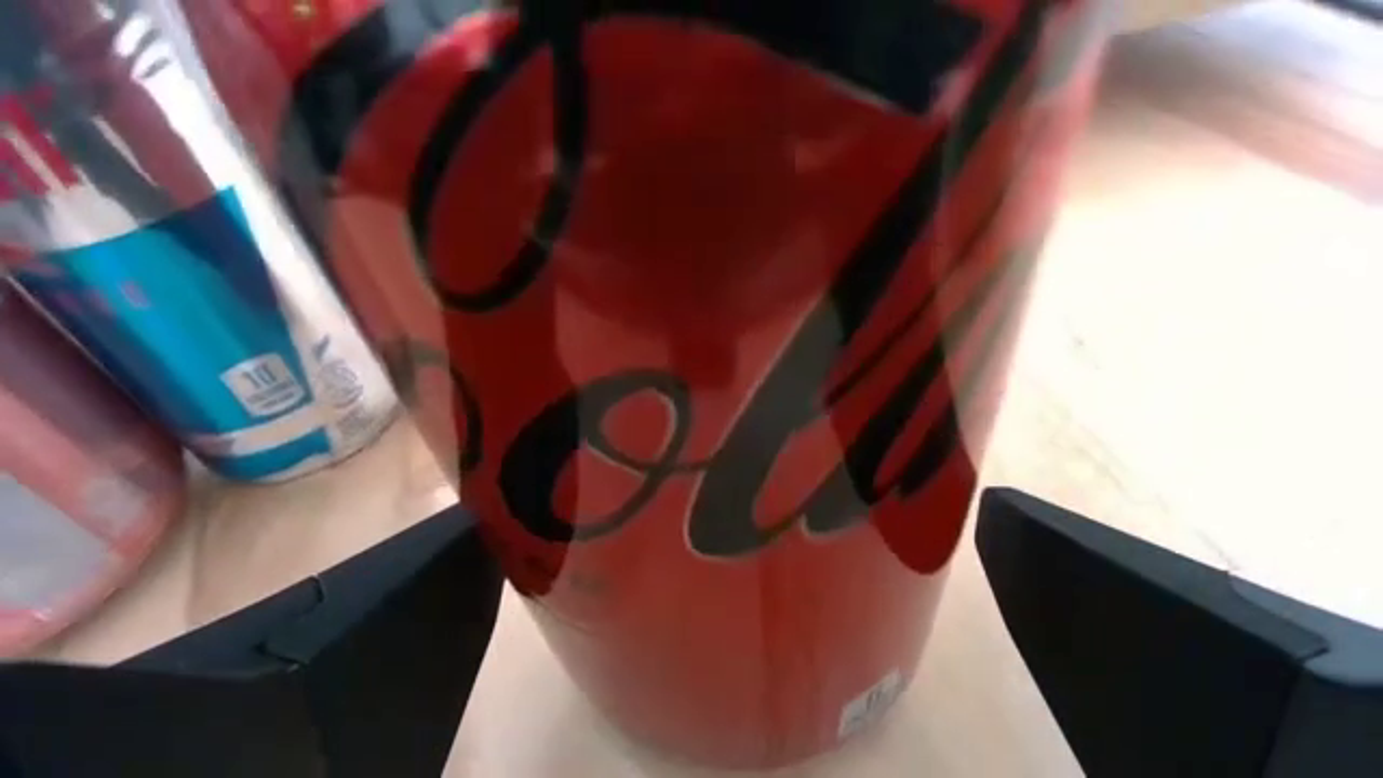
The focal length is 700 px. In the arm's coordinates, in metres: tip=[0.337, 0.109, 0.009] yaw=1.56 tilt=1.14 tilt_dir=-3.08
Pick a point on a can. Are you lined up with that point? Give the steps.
Can: at (714, 370)
Going straight down, the gripper lands at: (763, 590)
Error right in the picture ≈ -0.001 m
Error up in the picture ≈ -0.024 m, after correcting for the viewing angle (in raw pixels, the point is above the landing spot)
Picture right, in the arm's axes = (cos(yaw), sin(yaw)) = (cos(1.56), sin(1.56)) = (0.011, 1.000)
Picture up, in the arm's axes = (-sin(yaw), cos(yaw)) = (-1.000, 0.011)
Move = error right × picture right + error up × picture up = -0.001 × (0.011, 1.000) + (-0.024) × (-1.000, 0.011) = (0.024, -0.001) m
Target = tip + move = (0.337, 0.109) + (0.024, -0.001) = (0.361, 0.108) m
Length of the move = √(0.024² + (-0.001)²) = 0.024 m
Lined up (within 0.02 m)? 0.024 ≥ 0.02, so no
